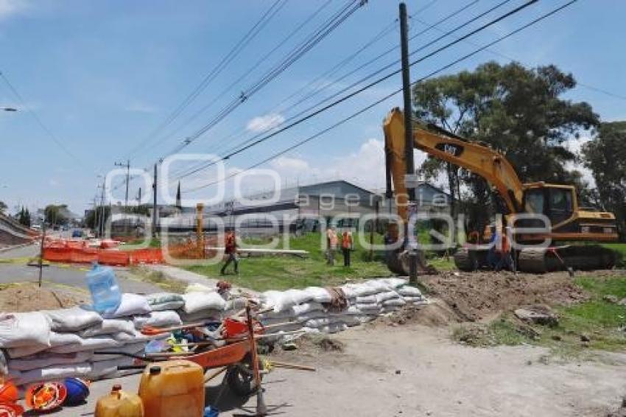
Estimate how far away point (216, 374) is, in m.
6.39
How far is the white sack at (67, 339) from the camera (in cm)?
676.2
